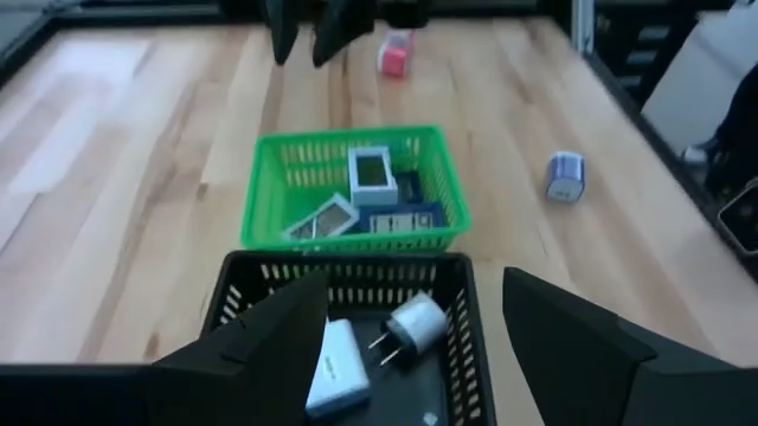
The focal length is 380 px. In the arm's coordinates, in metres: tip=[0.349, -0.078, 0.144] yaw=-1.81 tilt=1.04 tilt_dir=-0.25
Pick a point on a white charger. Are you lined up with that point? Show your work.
White charger: at (340, 389)
Where the gripper would land if lowered vertically: (397, 414)
Offset right in the image ≈ -0.033 m
Offset up in the image ≈ 0.007 m
Image right, in the arm's axes = (cos(yaw), sin(yaw)) = (cos(-1.81), sin(-1.81)) = (-0.237, -0.972)
Image up, in the arm's axes = (-sin(yaw), cos(yaw)) = (0.972, -0.237)
Move = offset right × image right + offset up × image up = -0.033 × (-0.237, -0.972) + 0.007 × (0.972, -0.237) = (0.015, 0.030) m
Target = tip + move = (0.349, -0.078) + (0.015, 0.030) = (0.364, -0.048) m
Length of the move = √(0.015² + 0.030²) = 0.034 m
Lined up (within 0.02 m)? 0.034 ≥ 0.02, so no
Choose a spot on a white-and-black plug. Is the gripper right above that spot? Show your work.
White-and-black plug: at (415, 326)
Where the gripper would land if lowered vertically: (397, 414)
Offset right in the image ≈ 0.011 m
Offset up in the image ≈ 0.044 m
Image right, in the arm's axes = (cos(yaw), sin(yaw)) = (cos(-1.81), sin(-1.81)) = (-0.237, -0.972)
Image up, in the arm's axes = (-sin(yaw), cos(yaw)) = (0.972, -0.237)
Move = offset right × image right + offset up × image up = 0.011 × (-0.237, -0.972) + 0.044 × (0.972, -0.237) = (0.040, -0.021) m
Target = tip + move = (0.349, -0.078) + (0.040, -0.021) = (0.389, -0.099) m
Length of the move = √(0.040² + (-0.021)²) = 0.045 m
Lined up (within 0.02 m)? 0.045 ≥ 0.02, so no
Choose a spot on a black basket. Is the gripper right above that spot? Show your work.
Black basket: at (435, 394)
Where the gripper would land if lowered vertically: (397, 414)
Offset right in the image ≈ 0.024 m
Offset up in the image ≈ 0.012 m
Image right, in the arm's axes = (cos(yaw), sin(yaw)) = (cos(-1.81), sin(-1.81)) = (-0.237, -0.972)
Image up, in the arm's axes = (-sin(yaw), cos(yaw)) = (0.972, -0.237)
Move = offset right × image right + offset up × image up = 0.024 × (-0.237, -0.972) + 0.012 × (0.972, -0.237) = (0.006, -0.026) m
Target = tip + move = (0.349, -0.078) + (0.006, -0.026) = (0.355, -0.104) m
Length of the move = √(0.006² + (-0.026)²) = 0.027 m
Lined up (within 0.02 m)? 0.027 ≥ 0.02, so no
